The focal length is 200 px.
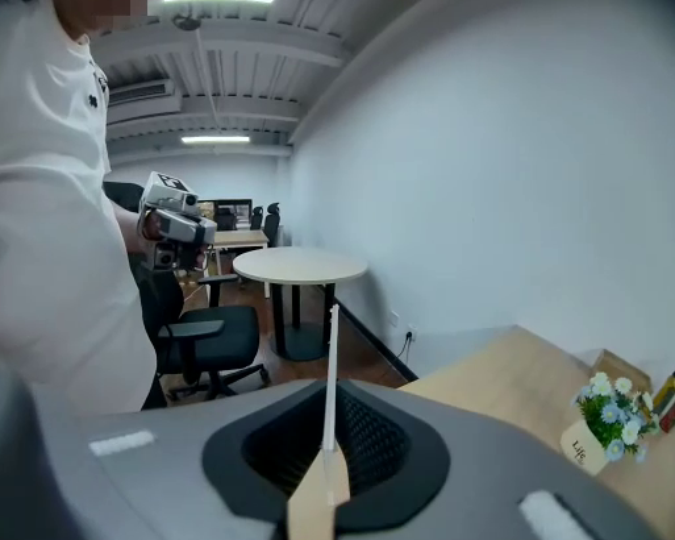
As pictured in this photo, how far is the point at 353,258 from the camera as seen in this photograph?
1564mm

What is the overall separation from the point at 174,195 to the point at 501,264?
1.128m

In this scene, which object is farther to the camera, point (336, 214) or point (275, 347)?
point (336, 214)

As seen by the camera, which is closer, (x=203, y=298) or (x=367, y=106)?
(x=367, y=106)

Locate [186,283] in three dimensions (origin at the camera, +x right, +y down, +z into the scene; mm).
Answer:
(-2644, 212, 2967)

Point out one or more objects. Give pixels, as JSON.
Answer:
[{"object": "card", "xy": [332, 357]}]

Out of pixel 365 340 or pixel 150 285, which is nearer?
pixel 150 285

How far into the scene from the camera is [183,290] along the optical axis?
8.881 feet

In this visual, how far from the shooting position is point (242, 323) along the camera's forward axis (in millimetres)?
980

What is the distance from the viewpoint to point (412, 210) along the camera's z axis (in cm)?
123.9

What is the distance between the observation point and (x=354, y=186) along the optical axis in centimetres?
187.3

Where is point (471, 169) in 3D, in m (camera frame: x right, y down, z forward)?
(0.664, -0.506, 0.833)

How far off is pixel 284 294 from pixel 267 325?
33.85 inches

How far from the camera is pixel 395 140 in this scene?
4.257 feet

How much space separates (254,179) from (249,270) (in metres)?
4.696

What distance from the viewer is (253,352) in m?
0.810

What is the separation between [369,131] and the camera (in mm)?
1562

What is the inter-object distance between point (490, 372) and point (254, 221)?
12.693 feet
